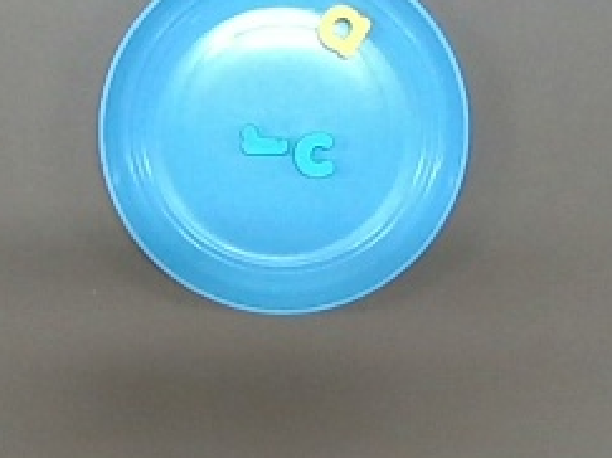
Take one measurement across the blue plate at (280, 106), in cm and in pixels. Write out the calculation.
Real size: about 19.6 cm
Edge pixels: (99, 130), (467, 130)
Size in pixels = 467 - 99 = 368 px
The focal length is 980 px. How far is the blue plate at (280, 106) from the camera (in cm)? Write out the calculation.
Depth = focal length * real size / size in pixels = 980 * 19.6 / 368 = 52.2 cm
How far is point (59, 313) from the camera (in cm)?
56.1
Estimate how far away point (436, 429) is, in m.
0.568
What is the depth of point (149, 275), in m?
0.557
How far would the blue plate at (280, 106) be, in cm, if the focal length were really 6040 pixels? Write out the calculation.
Depth = focal length * real size / size in pixels = 6040 * 19.6 / 368 = 321.7 cm
